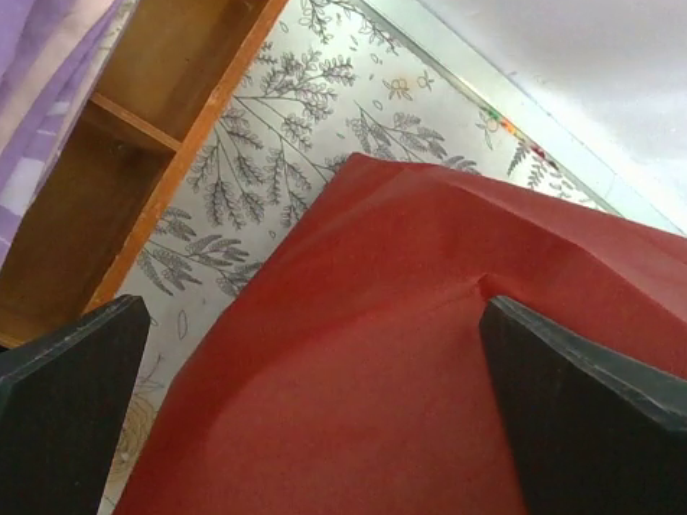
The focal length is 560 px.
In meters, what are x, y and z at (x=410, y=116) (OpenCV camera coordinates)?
(0.036, -0.075, 0.297)

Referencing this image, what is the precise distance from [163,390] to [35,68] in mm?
146

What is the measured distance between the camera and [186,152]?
0.652ft

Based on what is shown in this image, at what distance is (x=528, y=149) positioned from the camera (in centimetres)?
33.6

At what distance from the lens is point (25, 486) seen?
0.090 metres

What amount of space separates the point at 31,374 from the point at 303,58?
0.213 metres

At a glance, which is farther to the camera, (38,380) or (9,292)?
(9,292)

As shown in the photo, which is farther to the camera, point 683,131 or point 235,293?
point 683,131

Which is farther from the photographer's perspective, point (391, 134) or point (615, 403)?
point (391, 134)

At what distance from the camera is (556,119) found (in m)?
0.356

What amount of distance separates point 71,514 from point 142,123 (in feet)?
0.426

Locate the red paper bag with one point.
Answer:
(409, 362)

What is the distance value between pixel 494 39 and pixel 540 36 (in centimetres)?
2.9

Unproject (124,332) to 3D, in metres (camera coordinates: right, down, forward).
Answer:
(-0.053, 0.018, 0.134)

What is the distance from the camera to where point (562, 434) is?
0.108 m

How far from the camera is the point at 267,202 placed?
0.265 meters

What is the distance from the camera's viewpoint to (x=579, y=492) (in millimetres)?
100

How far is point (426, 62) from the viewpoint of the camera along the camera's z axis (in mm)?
301
